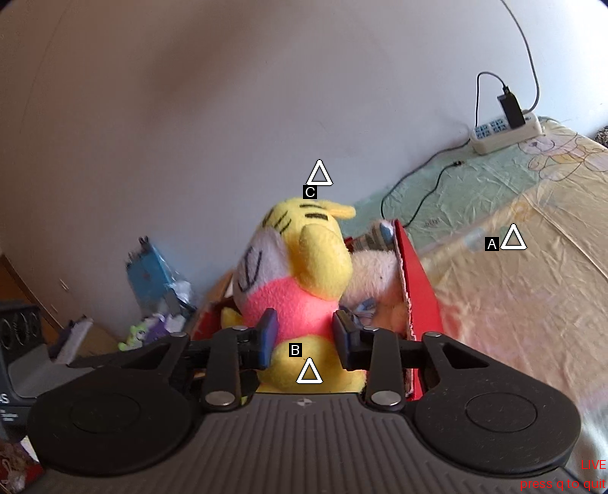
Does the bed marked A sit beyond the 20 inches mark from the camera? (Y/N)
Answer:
N
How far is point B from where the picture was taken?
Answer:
4.9 inches or so.
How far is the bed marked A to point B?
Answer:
Approximately 12.9 inches.
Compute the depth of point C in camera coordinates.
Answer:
27.1 inches.
